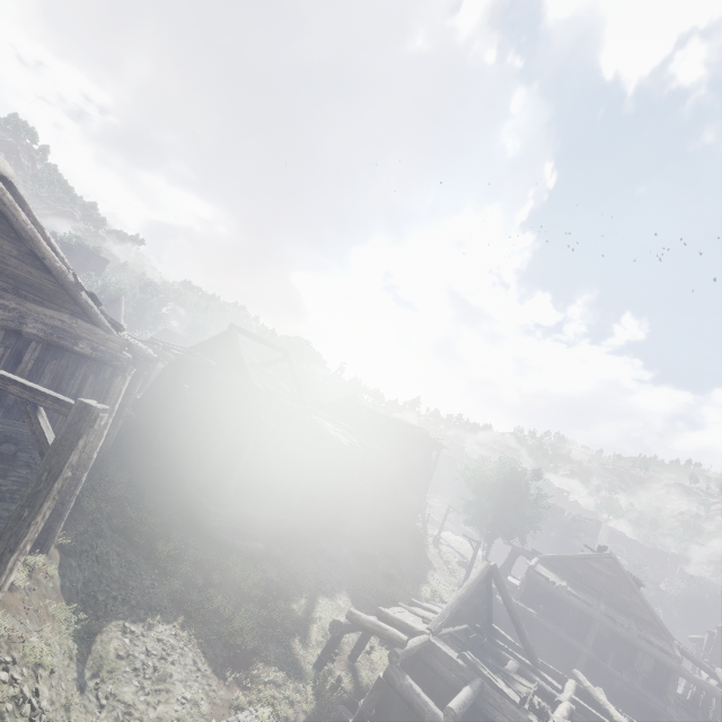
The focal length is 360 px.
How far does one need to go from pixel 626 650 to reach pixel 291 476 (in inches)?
993

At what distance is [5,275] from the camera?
27.8ft

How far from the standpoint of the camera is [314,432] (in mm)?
24562

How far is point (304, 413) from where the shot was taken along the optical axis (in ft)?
76.8

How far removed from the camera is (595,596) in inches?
1008

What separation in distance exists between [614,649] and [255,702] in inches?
1028

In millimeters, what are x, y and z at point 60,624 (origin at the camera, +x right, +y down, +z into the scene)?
(-7541, 6607, 9055)

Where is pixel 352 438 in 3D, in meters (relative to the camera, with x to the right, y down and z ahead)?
(-0.62, 5.65, 26.38)

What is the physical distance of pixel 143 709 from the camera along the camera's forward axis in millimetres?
8906

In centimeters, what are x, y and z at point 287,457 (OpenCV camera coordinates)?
(-473, 618, 2312)

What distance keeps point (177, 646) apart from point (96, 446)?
21.9 feet

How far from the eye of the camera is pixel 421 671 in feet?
44.1

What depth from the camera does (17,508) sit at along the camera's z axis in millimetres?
4535

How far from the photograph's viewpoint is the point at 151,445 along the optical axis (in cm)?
2150

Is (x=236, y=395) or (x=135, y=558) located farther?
(x=236, y=395)

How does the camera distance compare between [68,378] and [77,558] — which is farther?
[77,558]

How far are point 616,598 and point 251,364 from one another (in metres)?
30.0

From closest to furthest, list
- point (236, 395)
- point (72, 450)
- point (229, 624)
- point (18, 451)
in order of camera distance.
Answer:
point (72, 450)
point (18, 451)
point (229, 624)
point (236, 395)

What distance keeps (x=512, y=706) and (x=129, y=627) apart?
12.3 m

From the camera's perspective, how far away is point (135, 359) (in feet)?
51.2

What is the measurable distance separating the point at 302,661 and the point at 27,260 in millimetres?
15635

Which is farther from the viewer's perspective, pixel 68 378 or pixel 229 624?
pixel 229 624

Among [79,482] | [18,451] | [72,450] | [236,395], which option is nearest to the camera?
[72,450]
